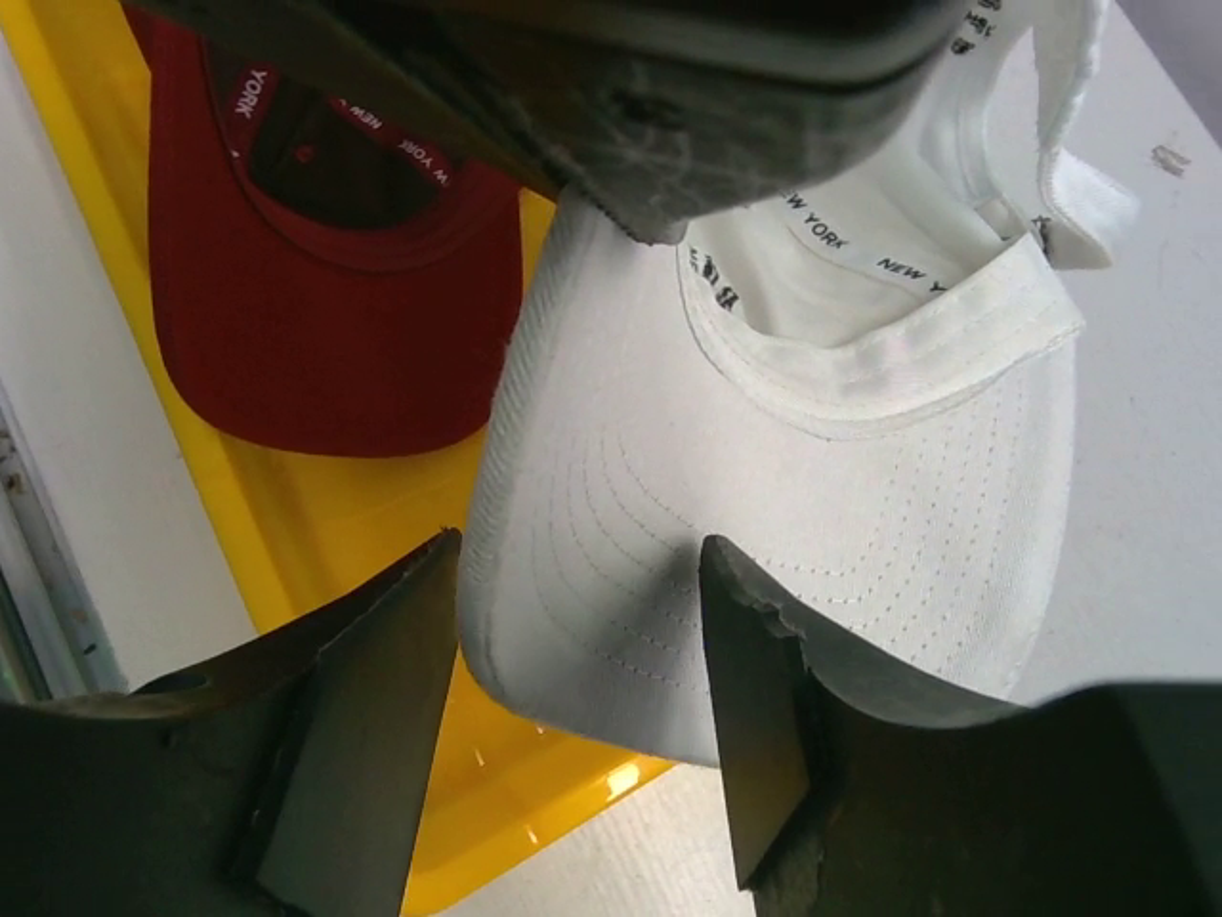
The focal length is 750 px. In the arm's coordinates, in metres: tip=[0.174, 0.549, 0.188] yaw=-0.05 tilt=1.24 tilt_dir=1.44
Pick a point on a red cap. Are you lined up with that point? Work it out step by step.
Red cap: at (325, 289)
Spot straight below the gripper: (579, 553)
Offset right in the picture ≈ -0.076 m
Offset up in the picture ≈ 0.119 m
Picture right, in the arm's axes = (cos(yaw), sin(yaw)) = (cos(-0.05), sin(-0.05)) = (0.999, -0.050)
Picture up, in the arm's axes = (-sin(yaw), cos(yaw)) = (0.050, 0.999)
Move = offset right × picture right + offset up × picture up = -0.076 × (0.999, -0.050) + 0.119 × (0.050, 0.999) = (-0.070, 0.123) m
New position = tip + move = (0.174, 0.549) + (-0.070, 0.123) = (0.104, 0.672) m
Distance to move = √((-0.070)² + 0.123²) = 0.142 m
Lined up (within 0.02 m)? 0.142 ≥ 0.02, so no
